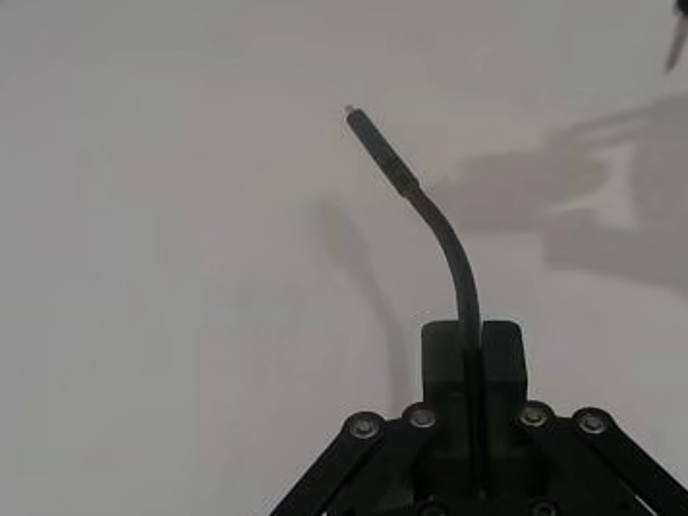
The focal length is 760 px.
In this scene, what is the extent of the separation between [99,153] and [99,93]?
4.8 cm

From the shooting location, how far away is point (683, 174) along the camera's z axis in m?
0.253

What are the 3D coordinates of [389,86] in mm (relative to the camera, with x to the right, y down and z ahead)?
(20, -74, 332)

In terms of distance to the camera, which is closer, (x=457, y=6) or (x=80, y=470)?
(x=80, y=470)

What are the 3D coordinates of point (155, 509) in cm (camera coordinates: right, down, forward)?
(-5.6, 7.6, 23.4)

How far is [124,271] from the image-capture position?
30.1 cm

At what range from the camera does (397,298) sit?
249 mm

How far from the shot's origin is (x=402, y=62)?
0.342 meters

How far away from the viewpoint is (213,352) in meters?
0.263

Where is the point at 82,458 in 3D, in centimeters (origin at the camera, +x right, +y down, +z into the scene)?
(-8.4, 6.5, 25.5)

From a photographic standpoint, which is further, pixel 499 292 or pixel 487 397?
pixel 499 292

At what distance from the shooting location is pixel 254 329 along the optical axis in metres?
0.262

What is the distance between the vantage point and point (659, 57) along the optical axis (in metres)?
0.301

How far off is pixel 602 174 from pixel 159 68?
22.8 cm

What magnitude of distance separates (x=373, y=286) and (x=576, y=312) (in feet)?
0.222

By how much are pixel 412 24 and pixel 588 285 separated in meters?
0.183

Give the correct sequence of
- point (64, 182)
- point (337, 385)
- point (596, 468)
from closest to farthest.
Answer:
point (596, 468) → point (337, 385) → point (64, 182)

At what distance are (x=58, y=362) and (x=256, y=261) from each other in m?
0.079

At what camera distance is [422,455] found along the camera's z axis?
5.68 inches

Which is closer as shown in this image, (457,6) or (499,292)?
(499,292)

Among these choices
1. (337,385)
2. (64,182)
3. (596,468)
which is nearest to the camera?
(596,468)

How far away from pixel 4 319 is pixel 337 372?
14.4 cm

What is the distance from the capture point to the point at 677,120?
0.273m
